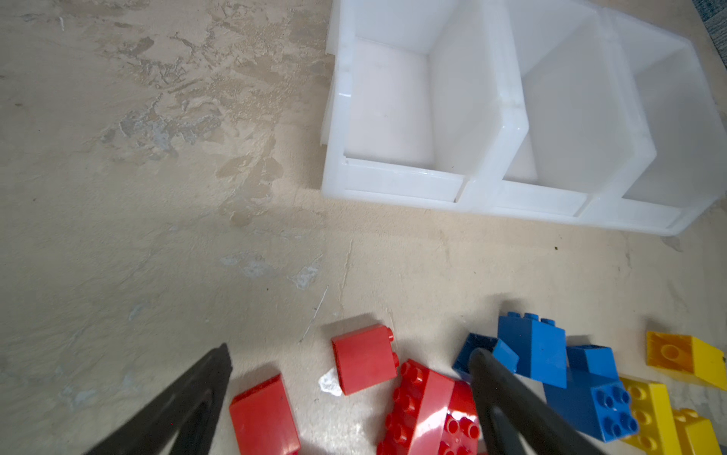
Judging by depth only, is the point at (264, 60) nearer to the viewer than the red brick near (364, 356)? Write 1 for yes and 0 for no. 0
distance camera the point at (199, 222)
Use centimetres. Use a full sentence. From the viewpoint of this photo, the point at (199, 222) is 18.1 centimetres away.
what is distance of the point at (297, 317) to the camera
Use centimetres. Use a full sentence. Along the camera's viewing axis, the point at (297, 317) is 18.1 centimetres out.
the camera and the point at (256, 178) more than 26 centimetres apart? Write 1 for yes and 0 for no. 0
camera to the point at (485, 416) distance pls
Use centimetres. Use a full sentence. The point at (485, 416) is at a depth of 8.5 centimetres.
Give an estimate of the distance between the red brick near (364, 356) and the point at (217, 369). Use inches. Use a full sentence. The actual distance between the red brick near (364, 356) and the point at (217, 369) is close to 4.2 inches.
